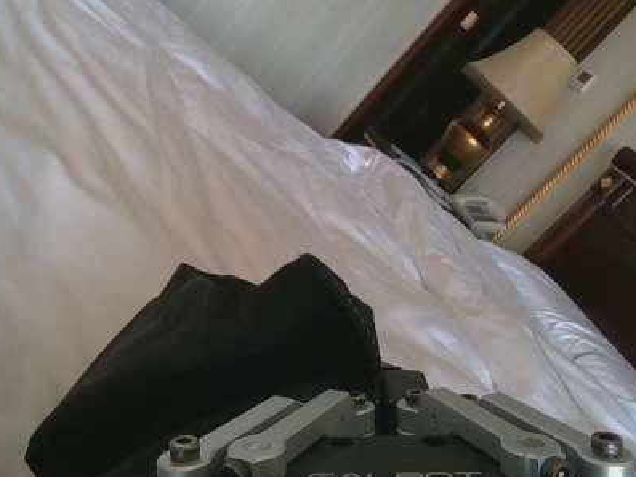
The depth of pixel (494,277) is 60 in.
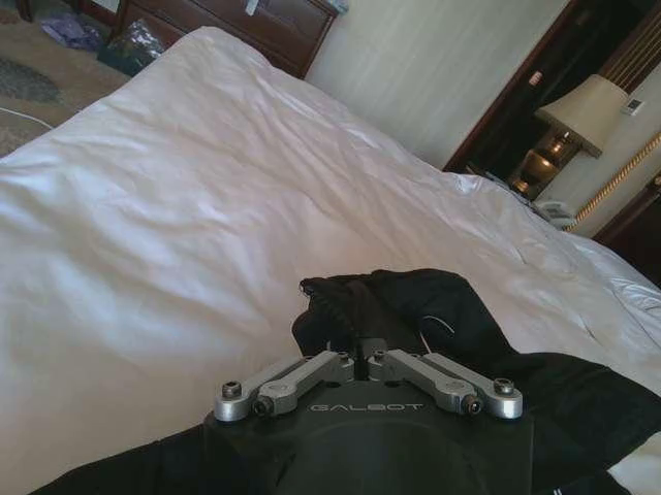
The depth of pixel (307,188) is 26 in.
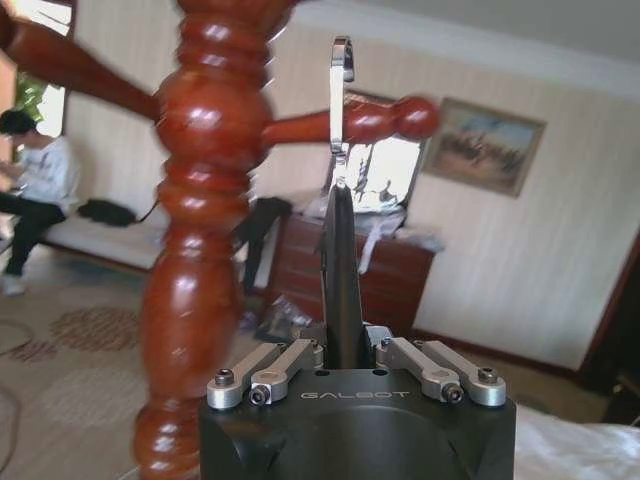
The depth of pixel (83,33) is 131 in.
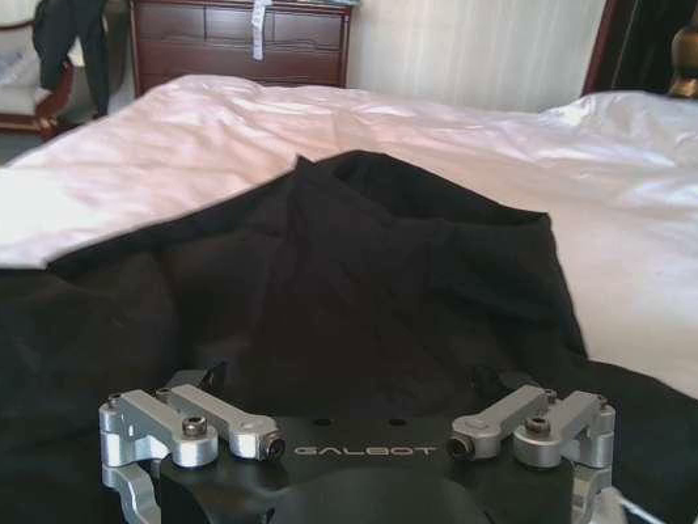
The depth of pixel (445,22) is 125 in.
